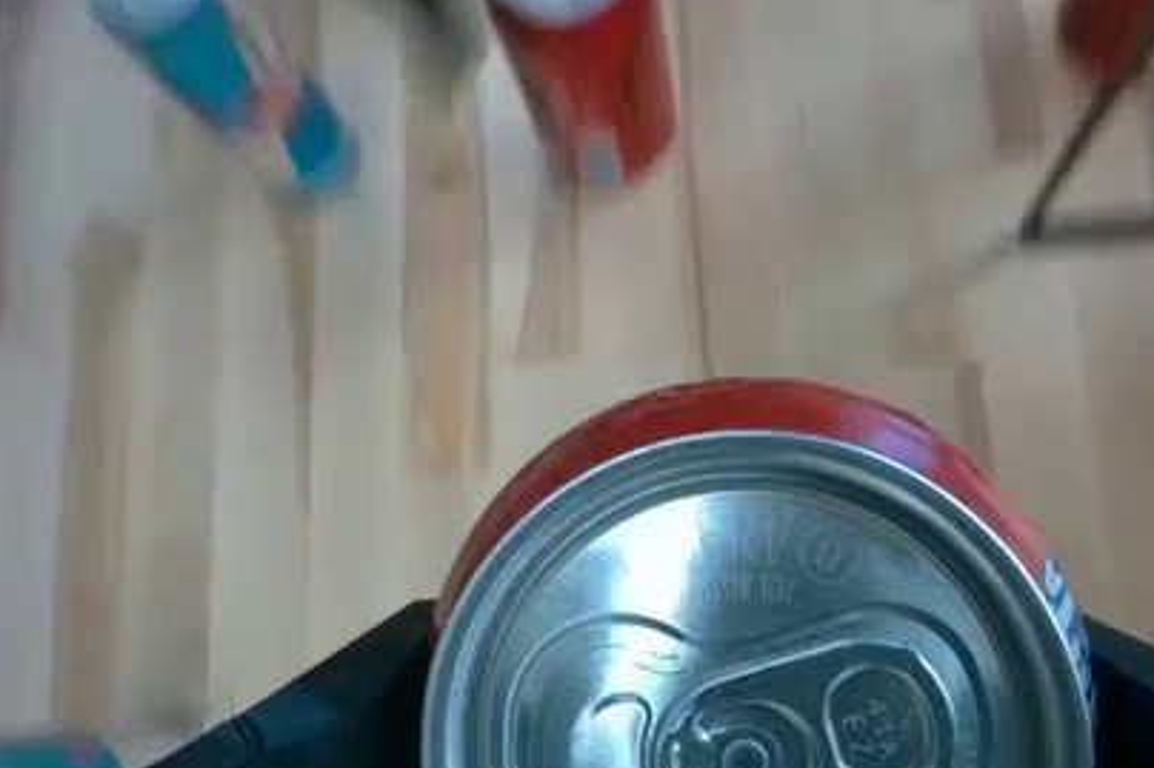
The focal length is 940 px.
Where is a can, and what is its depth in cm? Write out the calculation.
Location: (758, 732)
Endpoints: (427, 696), (1089, 696)
Apparent size = 1089 − 427 = 662 px
Real size ≈ 5.6 cm
Distance from the camera = focal length × real size / apparent size = 940 × 5.6 / 662 = 8.0 cm
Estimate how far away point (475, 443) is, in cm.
42.6
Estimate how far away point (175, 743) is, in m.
0.41
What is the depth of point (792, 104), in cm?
44.8
